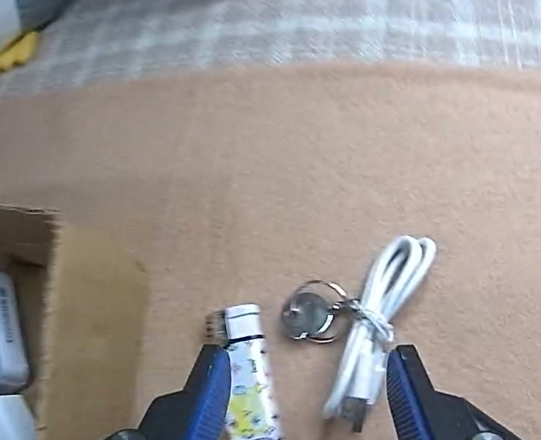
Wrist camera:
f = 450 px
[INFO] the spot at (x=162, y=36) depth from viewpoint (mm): 266
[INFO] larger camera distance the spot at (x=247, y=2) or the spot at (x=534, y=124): spot at (x=247, y=2)
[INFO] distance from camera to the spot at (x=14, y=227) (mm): 181
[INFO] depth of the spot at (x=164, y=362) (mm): 190
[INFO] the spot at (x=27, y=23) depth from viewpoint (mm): 305
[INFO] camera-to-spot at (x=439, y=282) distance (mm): 166
